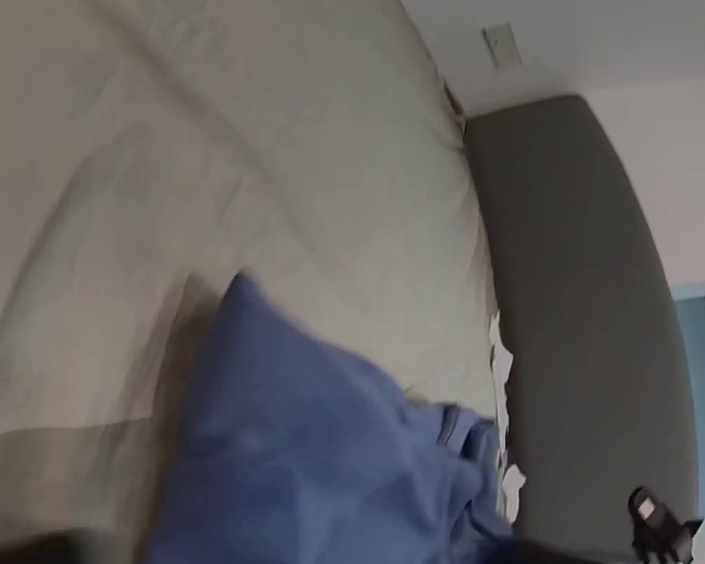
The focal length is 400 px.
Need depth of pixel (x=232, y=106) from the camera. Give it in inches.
Approximately 7.0 in.
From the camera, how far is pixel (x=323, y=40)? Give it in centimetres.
Approximately 32.2 cm.
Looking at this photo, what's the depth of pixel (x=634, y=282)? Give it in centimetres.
Approximately 91.2 cm.
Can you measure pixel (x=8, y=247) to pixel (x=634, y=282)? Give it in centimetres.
Approximately 118.1 cm.
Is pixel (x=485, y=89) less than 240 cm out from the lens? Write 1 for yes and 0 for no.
1
